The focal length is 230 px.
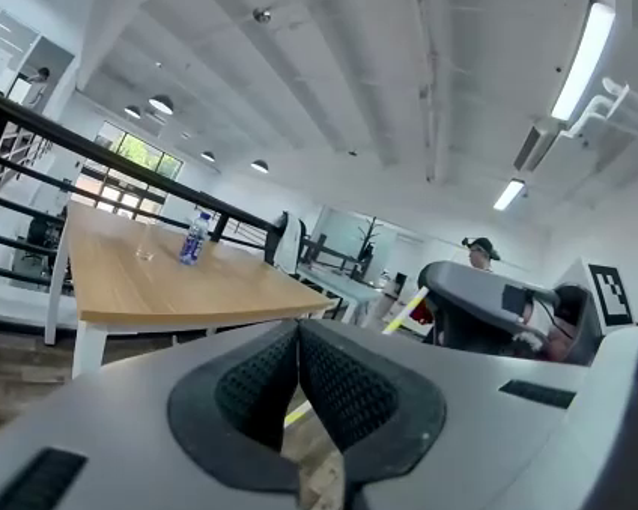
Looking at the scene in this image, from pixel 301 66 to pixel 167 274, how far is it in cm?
431.0

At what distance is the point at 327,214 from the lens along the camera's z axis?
6.14m

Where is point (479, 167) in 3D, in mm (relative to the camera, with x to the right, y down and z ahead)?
(3287, -1625, 3927)

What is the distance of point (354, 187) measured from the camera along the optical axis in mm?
5866

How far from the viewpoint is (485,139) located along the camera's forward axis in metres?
3.10

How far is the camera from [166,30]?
2.46 m

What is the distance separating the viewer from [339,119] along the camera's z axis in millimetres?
4586

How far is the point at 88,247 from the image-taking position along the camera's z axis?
47.0cm

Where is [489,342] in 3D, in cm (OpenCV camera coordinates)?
(13.7, 7.4, 16.3)

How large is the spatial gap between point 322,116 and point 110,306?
5.48 metres

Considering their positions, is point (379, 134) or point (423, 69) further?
point (379, 134)

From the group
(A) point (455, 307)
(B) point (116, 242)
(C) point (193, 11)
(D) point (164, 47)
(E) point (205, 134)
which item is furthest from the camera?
(E) point (205, 134)

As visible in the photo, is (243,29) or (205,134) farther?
(205,134)

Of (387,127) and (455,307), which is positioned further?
(387,127)

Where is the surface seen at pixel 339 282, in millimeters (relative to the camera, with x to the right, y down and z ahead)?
(215, 289, 2438)

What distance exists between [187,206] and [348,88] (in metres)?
6.47

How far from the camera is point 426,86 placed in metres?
2.45

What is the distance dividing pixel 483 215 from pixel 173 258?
603.8 cm

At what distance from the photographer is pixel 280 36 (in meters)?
2.59

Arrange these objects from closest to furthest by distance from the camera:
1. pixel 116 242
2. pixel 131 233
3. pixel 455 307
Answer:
pixel 455 307, pixel 116 242, pixel 131 233

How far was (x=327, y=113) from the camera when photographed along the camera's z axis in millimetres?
4494

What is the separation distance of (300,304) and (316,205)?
5331 millimetres

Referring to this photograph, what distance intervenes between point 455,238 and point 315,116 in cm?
434.0
